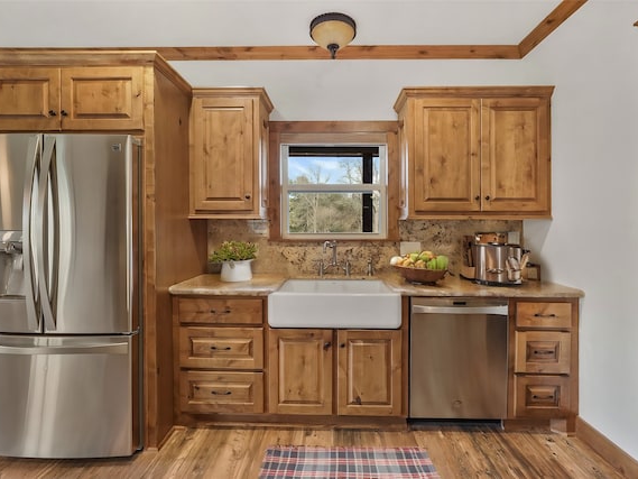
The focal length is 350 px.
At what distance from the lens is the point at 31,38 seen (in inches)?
107

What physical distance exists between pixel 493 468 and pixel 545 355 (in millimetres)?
760

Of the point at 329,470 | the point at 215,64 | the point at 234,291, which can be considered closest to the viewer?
the point at 329,470

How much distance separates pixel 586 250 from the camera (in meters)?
2.13

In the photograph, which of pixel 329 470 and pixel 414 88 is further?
pixel 414 88

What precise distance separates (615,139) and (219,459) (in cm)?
285

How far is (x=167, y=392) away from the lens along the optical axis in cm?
222

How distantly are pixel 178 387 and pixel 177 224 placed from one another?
1.06 meters

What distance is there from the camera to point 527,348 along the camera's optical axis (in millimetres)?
2198

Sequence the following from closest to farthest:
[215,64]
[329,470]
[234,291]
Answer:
1. [329,470]
2. [234,291]
3. [215,64]

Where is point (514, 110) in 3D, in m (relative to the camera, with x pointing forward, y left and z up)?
(2.48, -1.39, 0.92)

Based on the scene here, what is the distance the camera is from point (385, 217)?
293cm

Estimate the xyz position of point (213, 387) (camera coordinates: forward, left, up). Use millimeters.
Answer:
(2288, 679, -955)

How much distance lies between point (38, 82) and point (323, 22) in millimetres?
1710

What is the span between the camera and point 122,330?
6.50 ft

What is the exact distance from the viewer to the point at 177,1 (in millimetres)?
2280

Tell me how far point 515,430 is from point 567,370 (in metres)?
0.51

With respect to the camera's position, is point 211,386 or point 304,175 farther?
point 304,175

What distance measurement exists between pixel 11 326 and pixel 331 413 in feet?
6.26

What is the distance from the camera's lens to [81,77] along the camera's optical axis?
2076mm

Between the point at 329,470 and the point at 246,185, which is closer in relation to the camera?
the point at 329,470

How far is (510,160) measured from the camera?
98.1 inches

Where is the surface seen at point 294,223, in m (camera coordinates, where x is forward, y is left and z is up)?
(3.01, 0.21, 0.13)
